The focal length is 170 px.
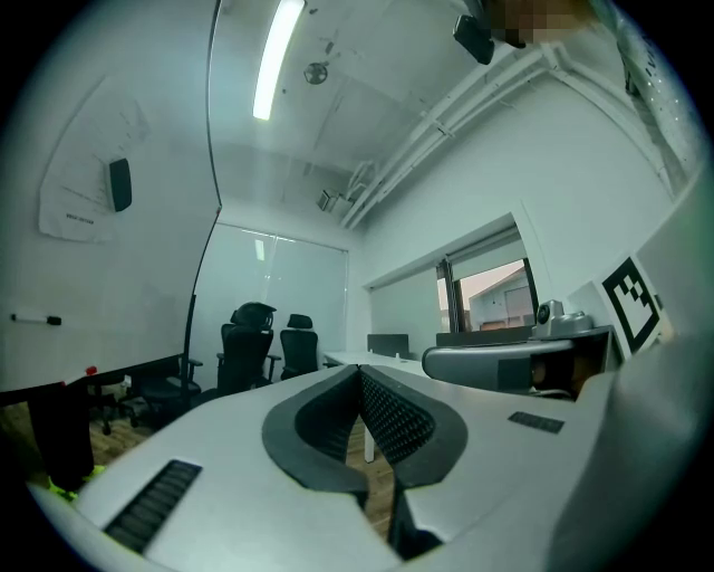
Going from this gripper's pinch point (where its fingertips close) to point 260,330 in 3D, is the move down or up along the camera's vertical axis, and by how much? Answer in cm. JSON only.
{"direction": "down", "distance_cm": 26.4}

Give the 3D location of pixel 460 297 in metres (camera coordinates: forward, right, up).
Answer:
(1.528, 1.028, -0.135)

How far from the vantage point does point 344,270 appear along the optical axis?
9.098 feet

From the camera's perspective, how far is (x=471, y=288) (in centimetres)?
143.9

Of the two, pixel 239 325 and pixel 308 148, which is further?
pixel 308 148

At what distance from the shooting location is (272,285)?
220.7 cm

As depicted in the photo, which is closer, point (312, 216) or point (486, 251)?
point (486, 251)

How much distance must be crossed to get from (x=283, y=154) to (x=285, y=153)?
31mm

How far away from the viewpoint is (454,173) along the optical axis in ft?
4.768

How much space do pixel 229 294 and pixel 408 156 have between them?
2865 mm

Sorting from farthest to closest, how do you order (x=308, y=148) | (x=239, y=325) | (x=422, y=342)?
(x=308, y=148), (x=422, y=342), (x=239, y=325)

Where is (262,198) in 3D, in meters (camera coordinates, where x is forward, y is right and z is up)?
(2.308, -1.497, 1.366)

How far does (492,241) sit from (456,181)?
725 millimetres

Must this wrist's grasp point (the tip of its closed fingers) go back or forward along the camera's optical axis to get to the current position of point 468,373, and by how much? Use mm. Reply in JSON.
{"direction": "back", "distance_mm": 19}

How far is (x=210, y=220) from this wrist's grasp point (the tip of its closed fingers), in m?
1.183

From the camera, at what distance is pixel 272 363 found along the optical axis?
1.767 meters

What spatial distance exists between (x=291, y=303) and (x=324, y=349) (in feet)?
2.631

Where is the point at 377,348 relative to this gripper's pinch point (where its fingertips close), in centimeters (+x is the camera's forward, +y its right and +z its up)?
(201.6, 26.2, -78.5)

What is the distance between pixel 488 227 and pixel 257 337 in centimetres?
196.3

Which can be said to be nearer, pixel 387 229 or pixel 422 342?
pixel 422 342

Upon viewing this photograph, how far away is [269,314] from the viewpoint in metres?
1.098

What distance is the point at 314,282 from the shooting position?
249.8 centimetres

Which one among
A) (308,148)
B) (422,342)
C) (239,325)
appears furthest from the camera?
(308,148)

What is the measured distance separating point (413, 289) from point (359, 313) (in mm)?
1010

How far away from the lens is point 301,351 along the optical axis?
201.0 centimetres

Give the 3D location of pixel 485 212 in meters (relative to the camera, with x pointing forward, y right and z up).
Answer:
(1.150, 1.078, 0.599)

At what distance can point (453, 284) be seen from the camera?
1.594 m
